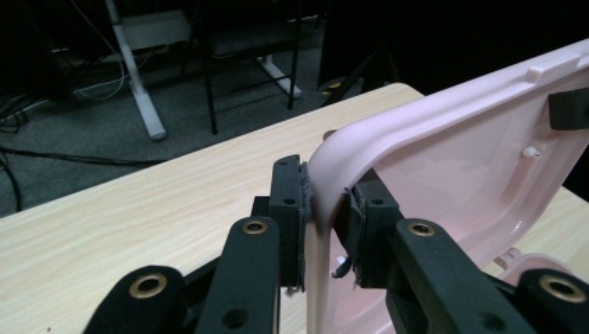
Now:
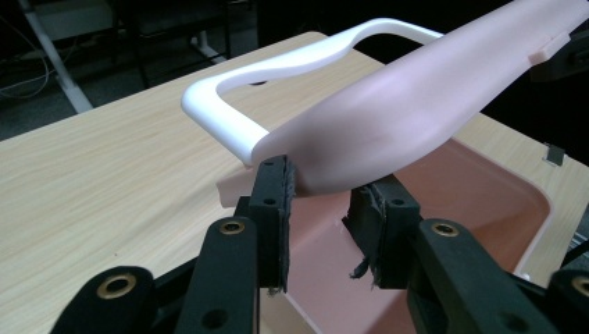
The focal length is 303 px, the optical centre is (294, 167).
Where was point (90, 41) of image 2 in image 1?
[164, 48]
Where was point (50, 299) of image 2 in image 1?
out of view
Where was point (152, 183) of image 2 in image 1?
hidden
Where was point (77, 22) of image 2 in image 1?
[155, 35]
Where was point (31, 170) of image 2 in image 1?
[105, 232]
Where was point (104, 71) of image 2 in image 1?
[172, 80]
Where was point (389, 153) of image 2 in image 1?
moved
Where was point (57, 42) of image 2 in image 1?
[136, 51]
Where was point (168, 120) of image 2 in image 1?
[244, 185]
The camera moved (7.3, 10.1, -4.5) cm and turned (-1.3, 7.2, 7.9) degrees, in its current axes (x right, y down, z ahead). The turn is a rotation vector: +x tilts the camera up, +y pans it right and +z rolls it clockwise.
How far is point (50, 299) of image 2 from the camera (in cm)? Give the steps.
Same point in image 1: out of view, so can't triangulate
Depth by eye: about 27.9 cm
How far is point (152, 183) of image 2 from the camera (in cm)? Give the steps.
Same point in image 1: hidden, so can't triangulate
Depth by eye: about 38.0 cm
